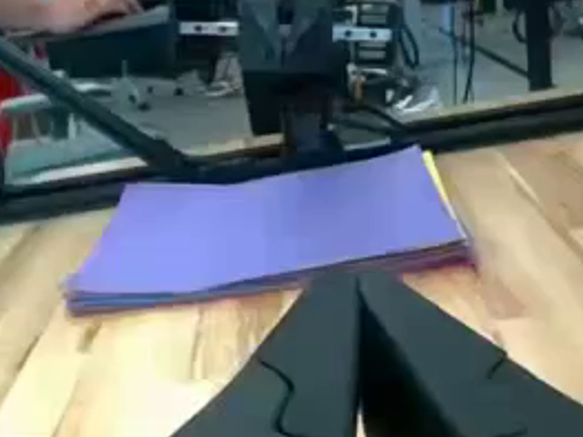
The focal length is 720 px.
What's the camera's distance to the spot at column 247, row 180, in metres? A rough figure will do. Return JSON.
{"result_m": 0.74}

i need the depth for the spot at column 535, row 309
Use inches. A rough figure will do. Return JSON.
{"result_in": 17}

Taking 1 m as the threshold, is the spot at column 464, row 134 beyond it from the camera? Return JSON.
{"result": false}

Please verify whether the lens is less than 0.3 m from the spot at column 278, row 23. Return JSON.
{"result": false}

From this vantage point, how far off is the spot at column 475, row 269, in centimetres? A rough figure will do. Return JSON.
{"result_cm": 51}

